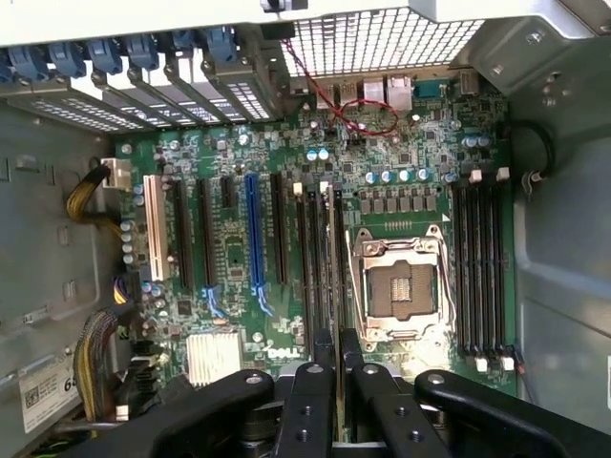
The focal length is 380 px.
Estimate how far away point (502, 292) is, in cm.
29.7
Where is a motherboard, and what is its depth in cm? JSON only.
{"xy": [270, 233], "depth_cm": 31.0}
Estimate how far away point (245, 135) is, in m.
0.307
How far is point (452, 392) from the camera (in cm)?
9.6
